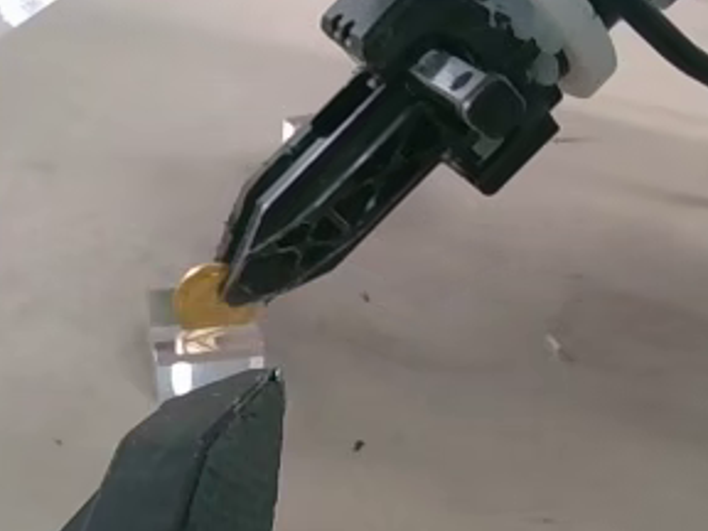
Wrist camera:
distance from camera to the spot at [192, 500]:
7cm
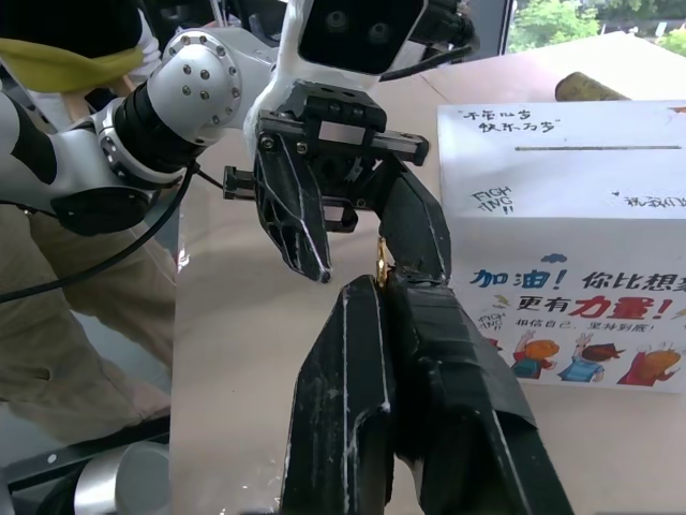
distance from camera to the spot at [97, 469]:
37cm
